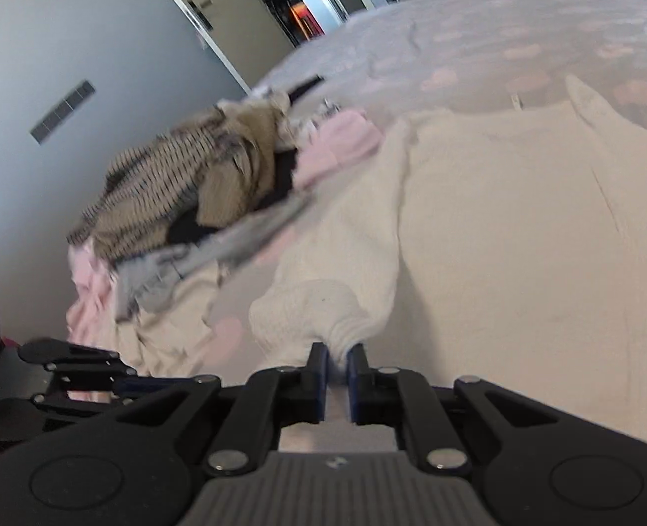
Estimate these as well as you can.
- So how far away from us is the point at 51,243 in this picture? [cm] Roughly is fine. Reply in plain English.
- The range from the camera to the point at 51,243 is 147 cm.
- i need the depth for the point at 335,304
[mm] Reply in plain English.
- Measured from the camera, the point at 335,304 is 159 mm away.
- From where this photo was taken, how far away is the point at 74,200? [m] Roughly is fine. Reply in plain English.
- The estimated depth of the point at 74,200 from the camera is 1.55 m.
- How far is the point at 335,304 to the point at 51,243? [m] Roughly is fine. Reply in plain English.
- distance from the point at 335,304 to the point at 51,243 is roughly 1.87 m
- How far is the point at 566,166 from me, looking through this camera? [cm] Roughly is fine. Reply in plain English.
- Along the camera's viewing axis, the point at 566,166 is 32 cm out.
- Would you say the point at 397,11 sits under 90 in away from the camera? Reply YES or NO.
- YES
